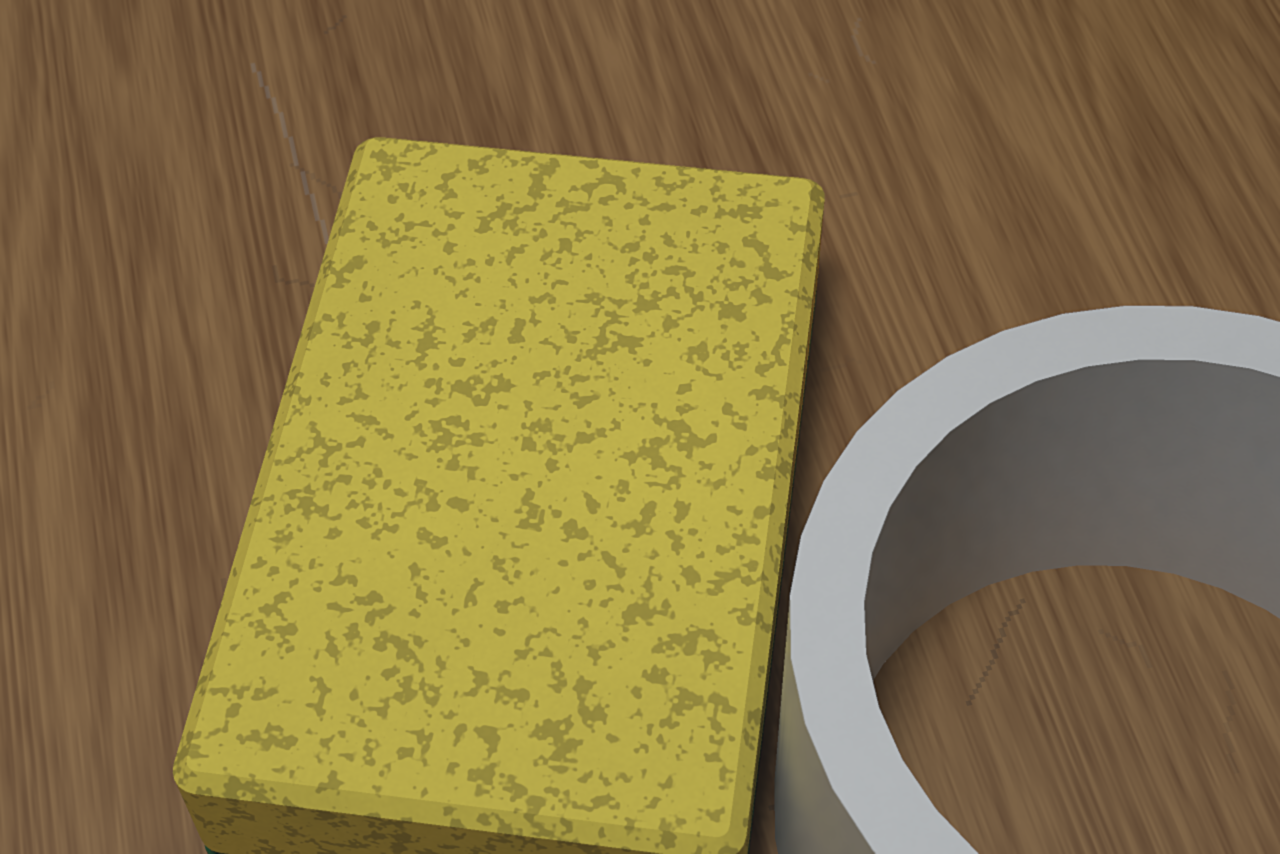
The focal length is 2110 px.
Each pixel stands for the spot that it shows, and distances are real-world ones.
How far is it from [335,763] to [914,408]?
0.081 metres

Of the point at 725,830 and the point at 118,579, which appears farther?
the point at 118,579

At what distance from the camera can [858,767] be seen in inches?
8.88

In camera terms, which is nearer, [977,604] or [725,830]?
[725,830]

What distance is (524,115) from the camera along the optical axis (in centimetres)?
34.6

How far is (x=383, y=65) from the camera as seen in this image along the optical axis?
0.353 metres

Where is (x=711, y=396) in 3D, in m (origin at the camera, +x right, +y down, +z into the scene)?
(0.009, -0.004, 0.280)

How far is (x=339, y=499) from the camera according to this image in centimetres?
27.1

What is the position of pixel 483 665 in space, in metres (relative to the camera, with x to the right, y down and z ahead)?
(-0.019, 0.029, 0.257)

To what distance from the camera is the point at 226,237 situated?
0.332 metres

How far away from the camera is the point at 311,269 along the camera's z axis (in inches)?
12.92

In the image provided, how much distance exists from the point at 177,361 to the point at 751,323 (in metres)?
0.091

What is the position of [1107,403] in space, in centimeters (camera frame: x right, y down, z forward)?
(5.8, -0.3, 26.3)

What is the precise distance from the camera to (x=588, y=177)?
302 mm

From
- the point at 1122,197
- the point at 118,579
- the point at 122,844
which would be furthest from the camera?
the point at 1122,197

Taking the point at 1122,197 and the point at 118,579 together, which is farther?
the point at 1122,197

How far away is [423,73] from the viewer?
1.155 feet

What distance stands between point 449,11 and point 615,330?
0.098 meters

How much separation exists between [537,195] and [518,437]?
0.137 ft

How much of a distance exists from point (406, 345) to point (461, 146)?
37 mm

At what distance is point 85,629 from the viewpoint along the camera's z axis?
29.2 centimetres

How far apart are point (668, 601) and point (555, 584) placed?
14 millimetres

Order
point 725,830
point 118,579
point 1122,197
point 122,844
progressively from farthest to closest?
point 1122,197, point 118,579, point 122,844, point 725,830
